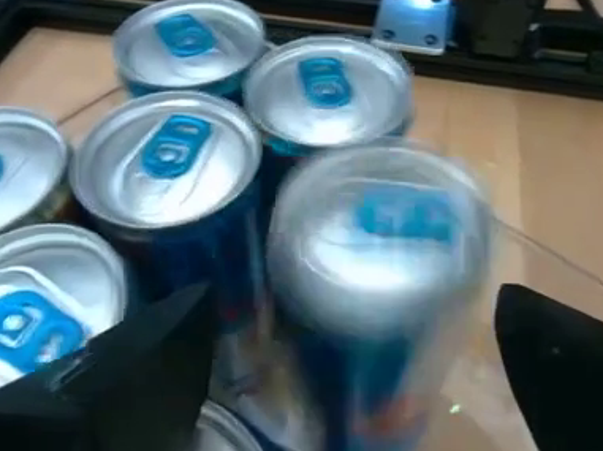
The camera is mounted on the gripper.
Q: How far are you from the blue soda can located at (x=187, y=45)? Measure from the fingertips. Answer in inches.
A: The gap is 3.4 inches.
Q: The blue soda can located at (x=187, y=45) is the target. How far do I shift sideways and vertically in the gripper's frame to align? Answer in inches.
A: The gripper should go 1.6 inches left and 2.1 inches up.
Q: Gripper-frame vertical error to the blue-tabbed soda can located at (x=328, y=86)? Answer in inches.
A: Go 1.7 inches up.
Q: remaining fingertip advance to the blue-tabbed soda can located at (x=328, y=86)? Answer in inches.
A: Close to 1.6 inches.
